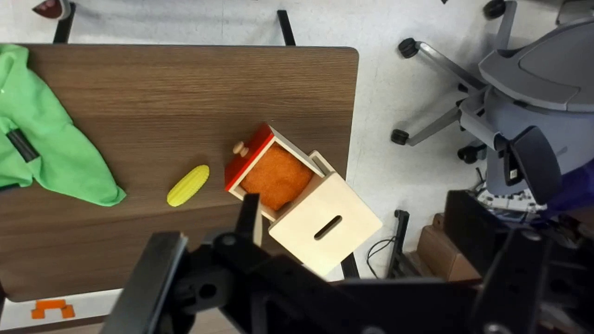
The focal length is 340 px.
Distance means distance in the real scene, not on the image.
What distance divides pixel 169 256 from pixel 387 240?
73.23 inches

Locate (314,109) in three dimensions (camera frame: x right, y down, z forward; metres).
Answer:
(0.029, -0.104, 0.603)

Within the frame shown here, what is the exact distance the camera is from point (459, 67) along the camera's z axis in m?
1.370

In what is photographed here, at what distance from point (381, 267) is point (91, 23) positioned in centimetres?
175.2

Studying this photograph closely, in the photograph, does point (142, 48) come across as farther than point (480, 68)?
No

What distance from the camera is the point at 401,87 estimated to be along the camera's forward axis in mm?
1497

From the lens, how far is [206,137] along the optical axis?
0.579 meters

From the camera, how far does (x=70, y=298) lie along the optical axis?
66.9cm

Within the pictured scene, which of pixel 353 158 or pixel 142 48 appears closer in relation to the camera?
pixel 142 48

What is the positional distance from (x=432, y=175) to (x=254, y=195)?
1730 mm

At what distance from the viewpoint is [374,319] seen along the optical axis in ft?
0.236

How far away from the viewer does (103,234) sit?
60.9cm

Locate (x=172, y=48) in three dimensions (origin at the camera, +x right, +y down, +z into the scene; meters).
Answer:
(-0.190, -0.182, 0.516)

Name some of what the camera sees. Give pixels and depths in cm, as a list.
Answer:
- grey chair (534, 79): 89.3 cm

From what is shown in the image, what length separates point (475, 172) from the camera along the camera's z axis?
5.848 feet

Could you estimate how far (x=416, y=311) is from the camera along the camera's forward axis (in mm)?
85

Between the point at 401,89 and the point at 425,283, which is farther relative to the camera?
the point at 401,89

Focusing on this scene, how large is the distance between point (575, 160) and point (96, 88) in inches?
57.24
